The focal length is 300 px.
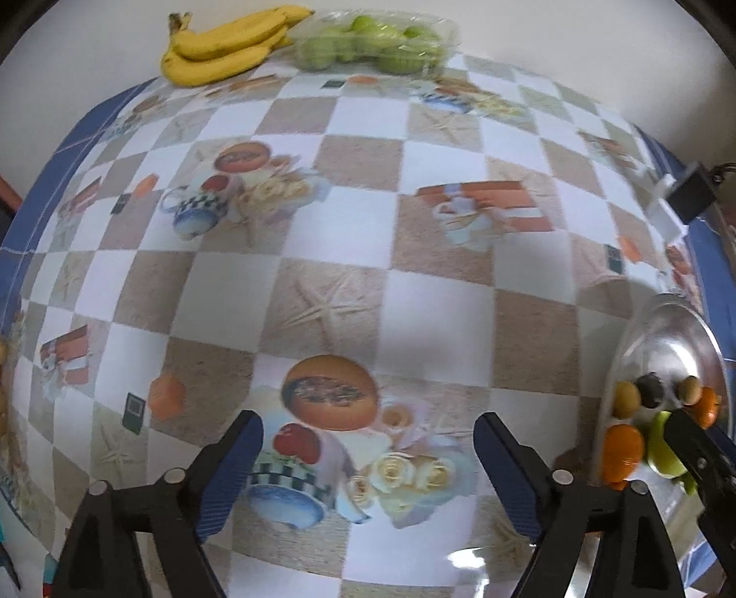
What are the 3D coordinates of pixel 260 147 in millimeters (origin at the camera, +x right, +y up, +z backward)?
(-90, 133, -224)

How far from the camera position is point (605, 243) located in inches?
7.60

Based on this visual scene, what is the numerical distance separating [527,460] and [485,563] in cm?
11.3

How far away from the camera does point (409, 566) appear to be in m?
0.116

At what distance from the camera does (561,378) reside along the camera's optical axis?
0.510ft

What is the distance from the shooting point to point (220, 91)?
0.274 metres

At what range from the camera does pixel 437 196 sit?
0.662 feet

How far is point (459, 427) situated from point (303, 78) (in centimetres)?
36.4

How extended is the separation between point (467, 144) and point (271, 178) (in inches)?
6.36

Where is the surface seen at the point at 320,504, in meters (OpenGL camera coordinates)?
(-0.025, -0.107, -0.130)

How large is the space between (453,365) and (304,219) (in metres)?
0.131

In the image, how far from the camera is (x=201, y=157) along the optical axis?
0.224m

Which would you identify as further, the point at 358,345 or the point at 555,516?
the point at 358,345

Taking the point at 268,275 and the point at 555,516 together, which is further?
the point at 268,275

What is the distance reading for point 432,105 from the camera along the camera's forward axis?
9.63 inches

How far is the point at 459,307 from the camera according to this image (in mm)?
172

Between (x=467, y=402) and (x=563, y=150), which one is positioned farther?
(x=563, y=150)

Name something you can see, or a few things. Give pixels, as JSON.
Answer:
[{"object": "bowl", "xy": [675, 328]}]
